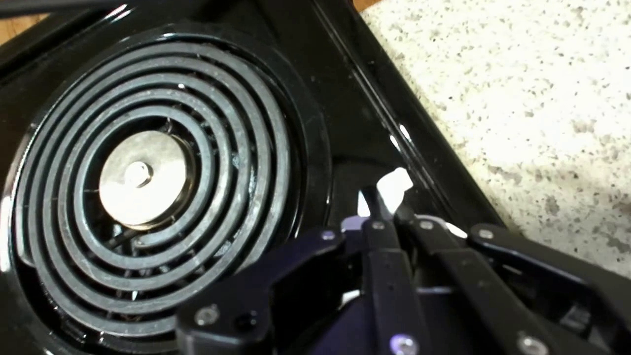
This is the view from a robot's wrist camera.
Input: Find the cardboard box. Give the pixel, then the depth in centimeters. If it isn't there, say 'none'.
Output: none
Input: Any counter in view?
Output: Yes.
Input: Locate the burner with one point. If it isn't there, say 'none'.
Output: (143, 183)
